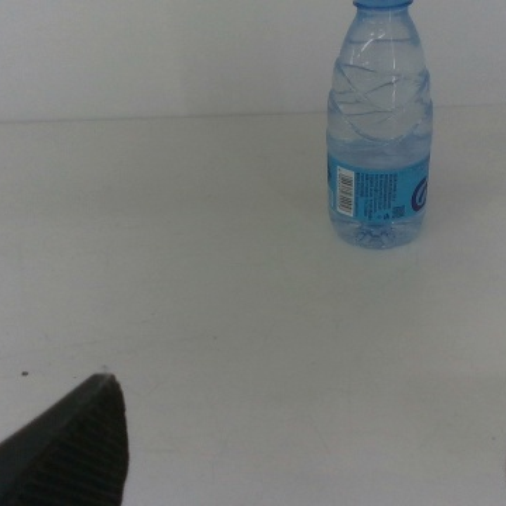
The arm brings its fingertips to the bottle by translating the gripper 5 cm right, 2 cm up and 27 cm forward.
